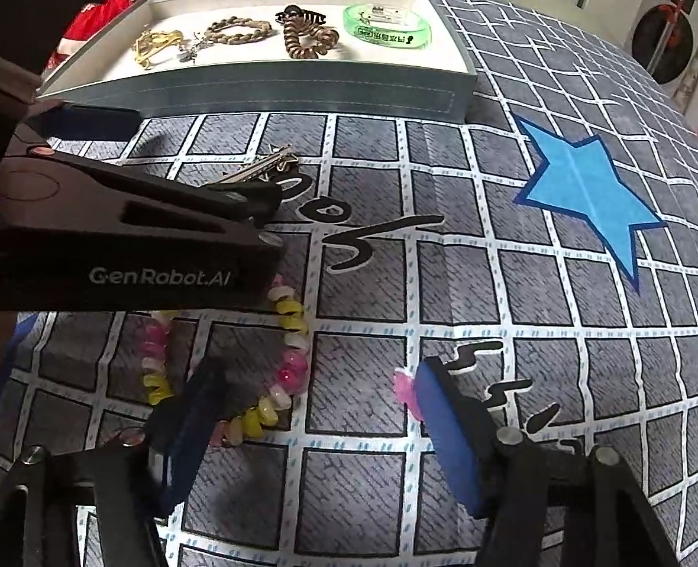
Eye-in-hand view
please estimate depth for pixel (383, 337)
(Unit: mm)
132 millimeters or so.
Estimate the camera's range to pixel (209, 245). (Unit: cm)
8.5 centimeters, roughly.
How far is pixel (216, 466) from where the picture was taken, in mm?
105 millimeters from the camera.
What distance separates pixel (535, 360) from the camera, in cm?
Roughly 13.1 centimeters.
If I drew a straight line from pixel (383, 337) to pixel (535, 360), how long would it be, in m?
Close to 0.064 meters.
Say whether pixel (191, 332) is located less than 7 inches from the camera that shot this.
yes
